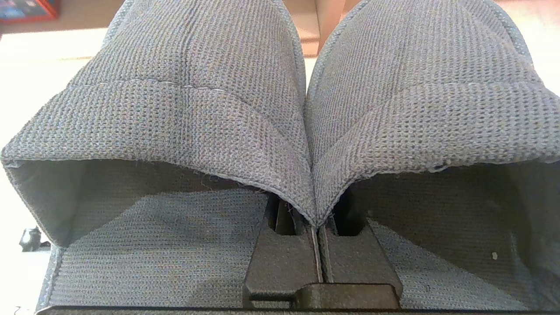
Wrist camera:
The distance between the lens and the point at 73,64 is 72.5 cm.
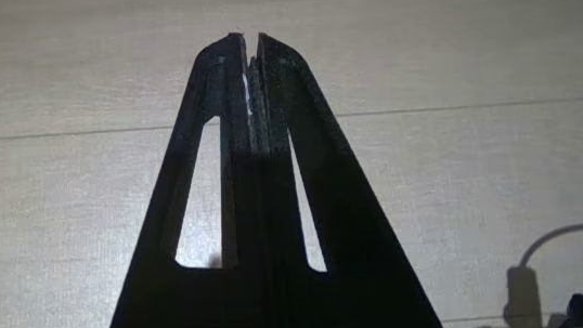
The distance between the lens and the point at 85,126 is 67.5 cm.
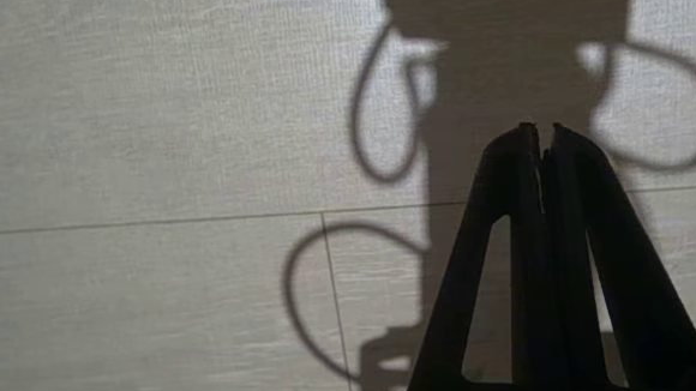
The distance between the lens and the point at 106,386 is 57.1 cm.
